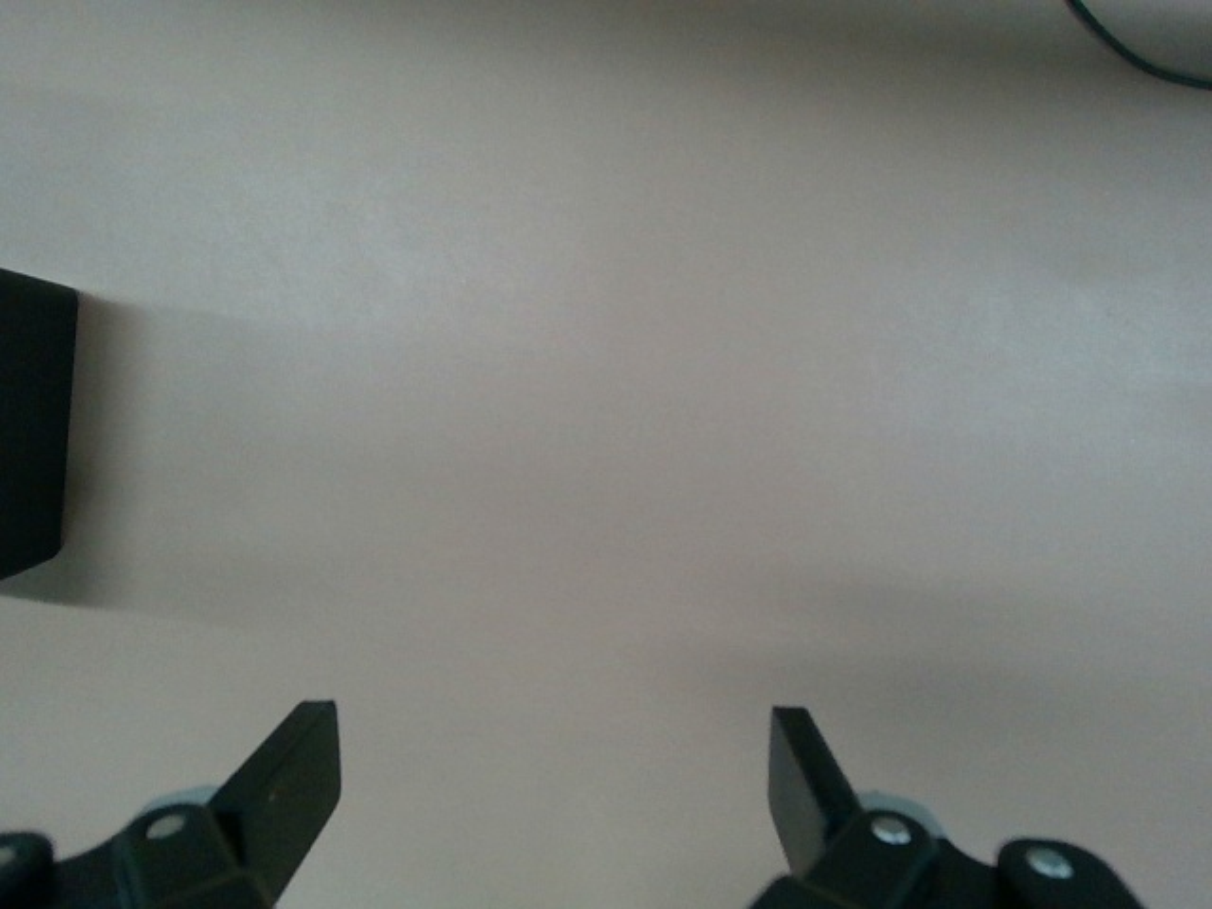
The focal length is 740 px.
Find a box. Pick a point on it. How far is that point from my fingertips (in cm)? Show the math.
Where the fingertips would meet: at (562, 724), depth ≈ 16.4 cm
Box: at (35, 427), depth ≈ 54.3 cm
Forward = object depth - fingertip depth = 54.3 - 16.4 = 37.9 cm
Right of the fingertips ≈ -42.0 cm
Down from the fingertips ≈ -8.2 cm
Straight-line distance = √(forward² + right² + down²) = √(37.9² + (-42.0)² + (-8.2)²) = 57.2 cm
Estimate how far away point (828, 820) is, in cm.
11.5
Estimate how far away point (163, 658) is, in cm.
60.0
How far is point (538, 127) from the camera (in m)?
0.558
